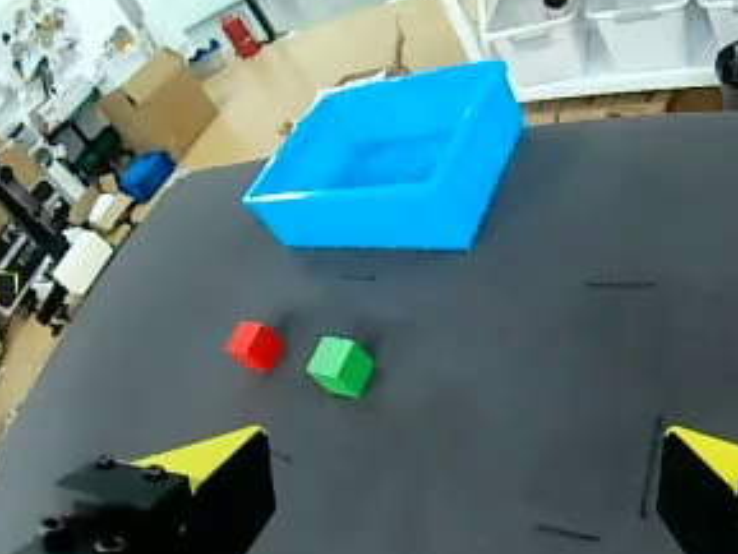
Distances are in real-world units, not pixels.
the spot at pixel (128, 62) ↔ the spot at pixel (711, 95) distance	415 centimeters
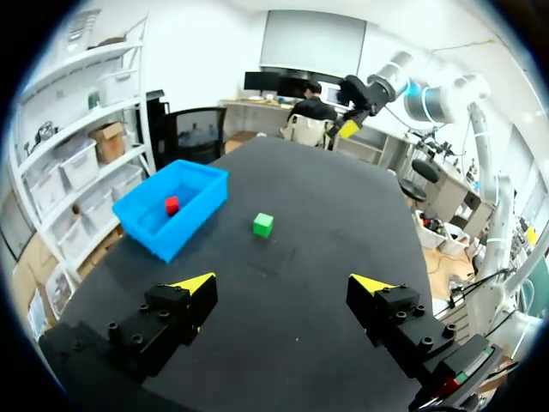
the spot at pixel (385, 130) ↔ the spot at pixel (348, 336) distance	273 centimeters
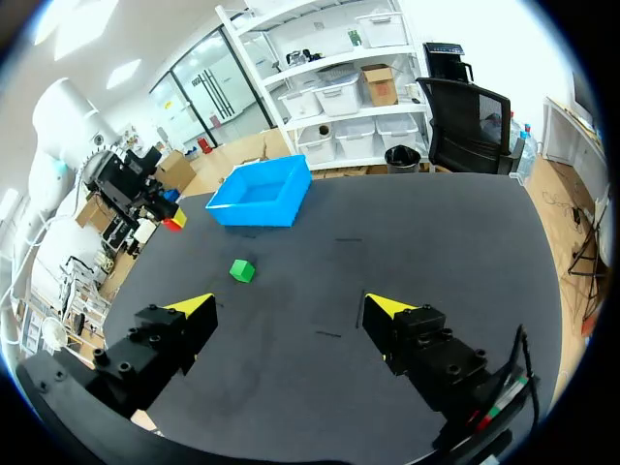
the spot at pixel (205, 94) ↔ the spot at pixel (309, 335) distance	426 centimeters
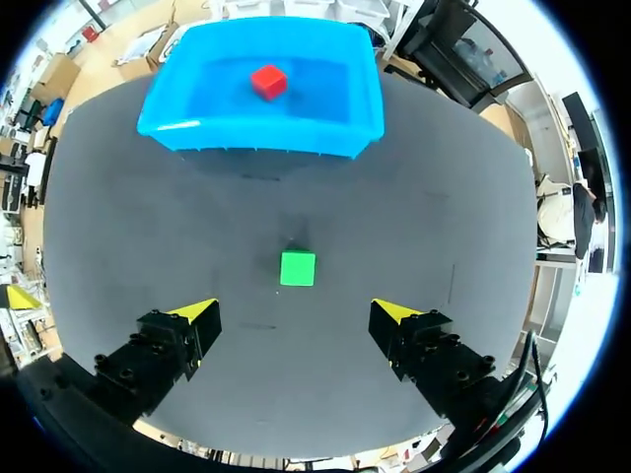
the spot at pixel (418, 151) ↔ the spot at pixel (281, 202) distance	18 centimeters
